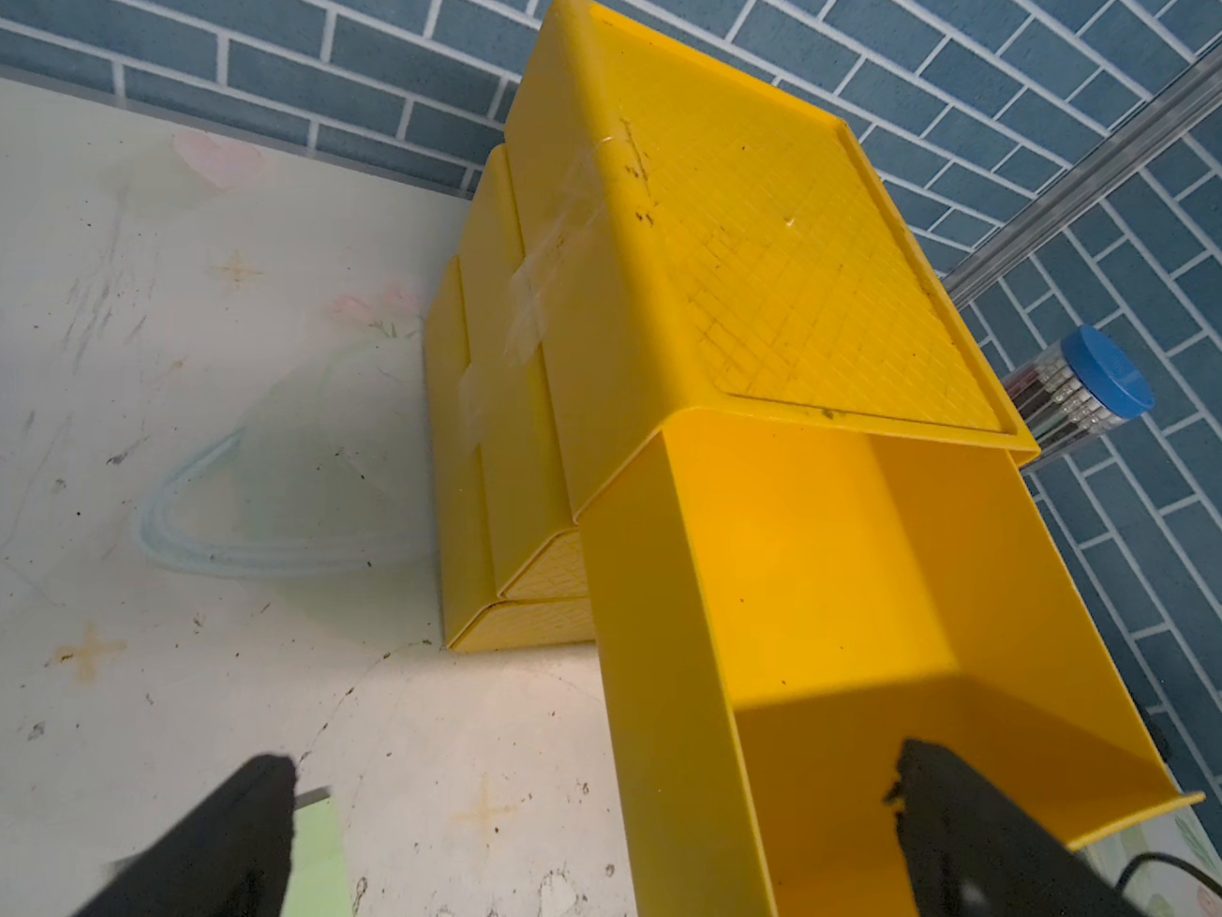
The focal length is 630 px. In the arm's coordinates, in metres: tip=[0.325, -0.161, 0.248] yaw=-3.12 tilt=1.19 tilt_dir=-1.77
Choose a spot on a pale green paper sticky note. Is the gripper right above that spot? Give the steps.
Pale green paper sticky note: at (319, 870)
Where the gripper would land: (320, 873)
Gap right in the picture ~ -0.001 m
Gap up in the picture ~ 0.001 m
Picture right, in the arm's axes = (cos(yaw), sin(yaw)) = (cos(-3.12), sin(-3.12)) = (-1.000, -0.022)
Picture up, in the arm's axes = (-sin(yaw), cos(yaw)) = (0.022, -1.000)
Move = gap right * picture right + gap up * picture up = -0.001 * (-1.000, -0.022) + 0.001 * (0.022, -1.000) = (0.001, -0.001) m
New position = tip + move = (0.325, -0.161) + (0.001, -0.001) = (0.326, -0.162) m
Length of the move = sqrt(0.001**2 + (-0.001)**2) = 0.001 m
Lined up (within 0.02 m)? 0.001 < 0.02, so yes
